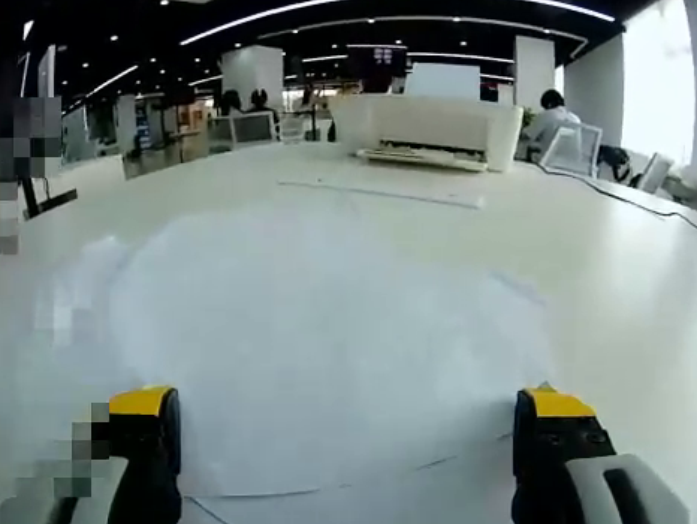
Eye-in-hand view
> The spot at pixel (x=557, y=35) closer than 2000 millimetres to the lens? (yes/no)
No
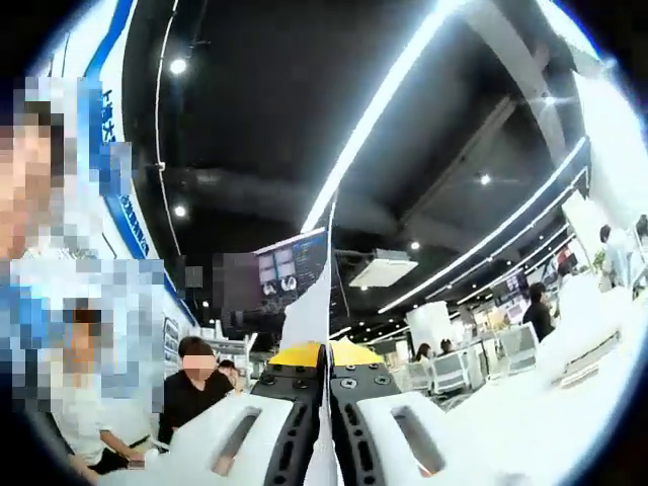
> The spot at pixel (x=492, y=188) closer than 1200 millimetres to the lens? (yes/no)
No
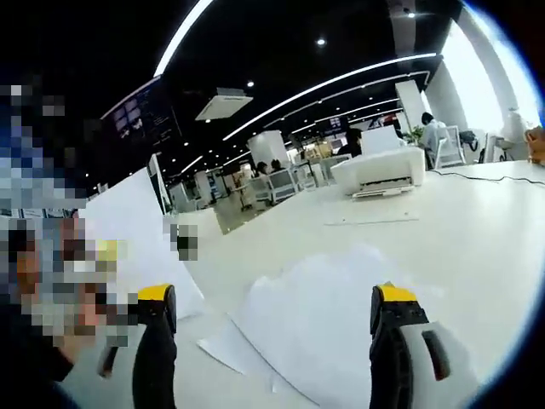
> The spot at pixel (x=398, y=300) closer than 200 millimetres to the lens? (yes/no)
Yes
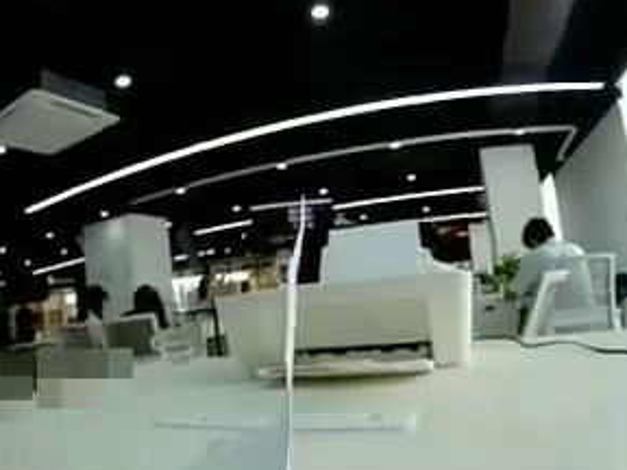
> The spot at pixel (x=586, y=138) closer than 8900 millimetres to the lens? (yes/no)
Yes
